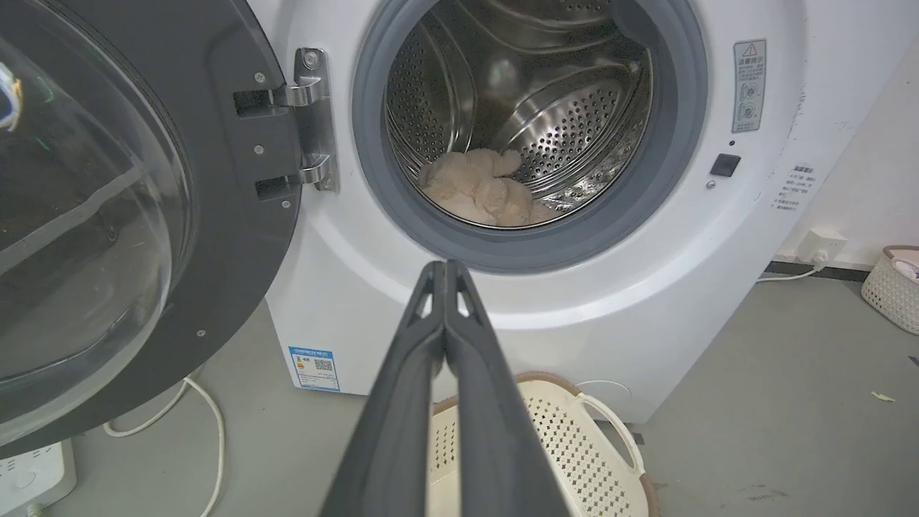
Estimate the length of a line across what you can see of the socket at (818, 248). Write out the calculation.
True span ~ 10.9 cm
Edge pixels: (808, 262), (832, 229)
Span in the image = sqrt((832 - 808)**2 + (262 - 229)**2) = 41 px
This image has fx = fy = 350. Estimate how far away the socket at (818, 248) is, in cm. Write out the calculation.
Distance = focal length * true span / span in the image = 350 * 10.9 / 41 = 93.0 cm
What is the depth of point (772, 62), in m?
0.289
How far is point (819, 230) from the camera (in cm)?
93.8
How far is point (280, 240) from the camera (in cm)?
35.0
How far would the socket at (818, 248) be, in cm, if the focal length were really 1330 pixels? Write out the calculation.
Distance = focal length * true span / span in the image = 1330 * 10.9 / 41 = 353.6 cm
